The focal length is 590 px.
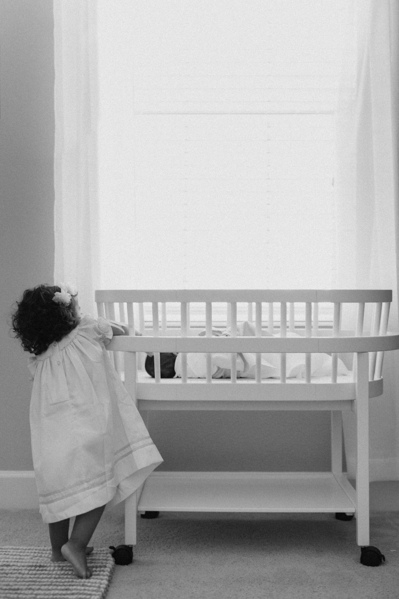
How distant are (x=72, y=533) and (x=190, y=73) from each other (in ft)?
5.01

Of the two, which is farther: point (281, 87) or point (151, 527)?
point (281, 87)

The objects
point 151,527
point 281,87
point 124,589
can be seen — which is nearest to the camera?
point 124,589

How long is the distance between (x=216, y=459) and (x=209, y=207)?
2.87ft

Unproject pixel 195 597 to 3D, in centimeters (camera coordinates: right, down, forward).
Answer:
(-1, 67, 131)

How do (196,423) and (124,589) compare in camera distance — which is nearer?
(124,589)

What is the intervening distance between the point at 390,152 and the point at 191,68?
0.75 metres

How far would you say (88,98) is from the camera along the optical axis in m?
1.88

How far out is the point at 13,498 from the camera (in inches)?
78.8

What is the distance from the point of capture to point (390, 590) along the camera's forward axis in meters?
1.33

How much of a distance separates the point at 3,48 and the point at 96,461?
1.46 m

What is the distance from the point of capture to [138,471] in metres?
1.47

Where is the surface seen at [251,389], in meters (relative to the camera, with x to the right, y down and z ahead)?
(0.13, 0.22, 1.45)

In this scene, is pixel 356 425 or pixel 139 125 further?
pixel 139 125

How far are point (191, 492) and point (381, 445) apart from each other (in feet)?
2.22

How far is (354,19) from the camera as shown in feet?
6.23

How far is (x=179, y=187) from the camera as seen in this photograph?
209 cm

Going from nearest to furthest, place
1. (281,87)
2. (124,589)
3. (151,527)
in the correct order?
1. (124,589)
2. (151,527)
3. (281,87)

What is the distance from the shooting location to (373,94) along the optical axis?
6.08 ft

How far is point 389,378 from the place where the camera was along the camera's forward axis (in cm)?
192

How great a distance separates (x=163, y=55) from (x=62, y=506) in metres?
1.51

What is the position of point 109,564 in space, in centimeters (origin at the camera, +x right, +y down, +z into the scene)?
(-22, 64, 142)

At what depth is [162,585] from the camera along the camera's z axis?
1.37m
